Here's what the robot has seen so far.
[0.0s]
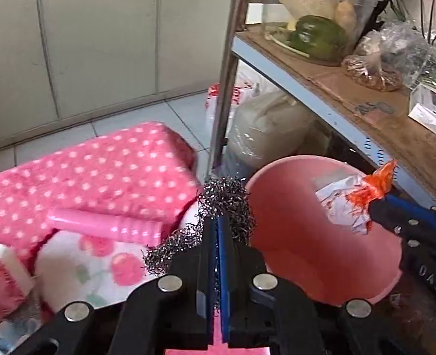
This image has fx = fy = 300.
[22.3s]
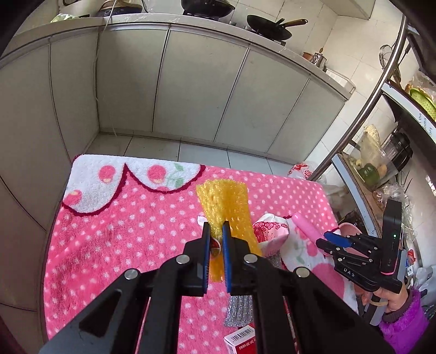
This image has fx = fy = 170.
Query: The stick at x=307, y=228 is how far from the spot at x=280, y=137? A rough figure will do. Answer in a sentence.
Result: The distance of the spot at x=280, y=137 from the stick at x=307, y=228 is about 94 centimetres.
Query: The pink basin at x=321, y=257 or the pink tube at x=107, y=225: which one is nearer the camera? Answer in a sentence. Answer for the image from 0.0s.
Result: Comparing the pink basin at x=321, y=257 and the pink tube at x=107, y=225, the smaller distance from the camera belongs to the pink tube.
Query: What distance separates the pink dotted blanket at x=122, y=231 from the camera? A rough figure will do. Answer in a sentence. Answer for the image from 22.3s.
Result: In camera coordinates, the pink dotted blanket at x=122, y=231 has a depth of 18 centimetres.
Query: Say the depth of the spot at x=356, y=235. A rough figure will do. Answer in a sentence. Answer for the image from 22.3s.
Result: The distance between the lens and the spot at x=356, y=235 is 22 centimetres.
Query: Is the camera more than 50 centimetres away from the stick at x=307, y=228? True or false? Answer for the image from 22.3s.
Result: false
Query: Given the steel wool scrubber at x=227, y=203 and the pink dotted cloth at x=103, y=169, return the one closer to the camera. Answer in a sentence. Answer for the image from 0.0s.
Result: Of the steel wool scrubber at x=227, y=203 and the pink dotted cloth at x=103, y=169, the shallower in depth is the steel wool scrubber.
